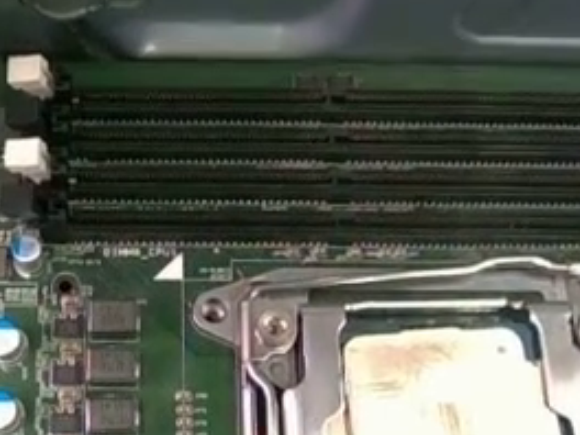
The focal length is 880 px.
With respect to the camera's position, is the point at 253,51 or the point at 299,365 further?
the point at 253,51

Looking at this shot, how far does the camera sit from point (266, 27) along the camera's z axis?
0.211m

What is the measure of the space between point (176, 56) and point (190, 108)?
0.059ft

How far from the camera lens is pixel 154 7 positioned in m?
0.201

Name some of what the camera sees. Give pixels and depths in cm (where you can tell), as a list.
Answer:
- thin wire lever (429, 273)
- cpu cover (308, 429): 17.9 cm

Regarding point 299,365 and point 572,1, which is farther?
point 572,1

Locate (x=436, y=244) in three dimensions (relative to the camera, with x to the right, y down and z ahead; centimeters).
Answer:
(3.2, 0.6, 20.4)

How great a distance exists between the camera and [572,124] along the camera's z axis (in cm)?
22.0

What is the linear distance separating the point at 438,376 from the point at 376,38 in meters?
0.082

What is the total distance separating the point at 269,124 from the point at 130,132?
0.033 m

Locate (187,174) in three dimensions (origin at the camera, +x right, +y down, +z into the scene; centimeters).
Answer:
(-2.4, -1.0, 19.9)

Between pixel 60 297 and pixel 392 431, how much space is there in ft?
0.248

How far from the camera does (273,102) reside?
208 mm

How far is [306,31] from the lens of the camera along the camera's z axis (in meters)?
0.213

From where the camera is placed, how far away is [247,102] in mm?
207

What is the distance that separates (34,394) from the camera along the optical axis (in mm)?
178

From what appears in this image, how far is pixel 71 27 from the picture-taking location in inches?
7.87

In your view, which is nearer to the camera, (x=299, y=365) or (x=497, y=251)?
(x=299, y=365)
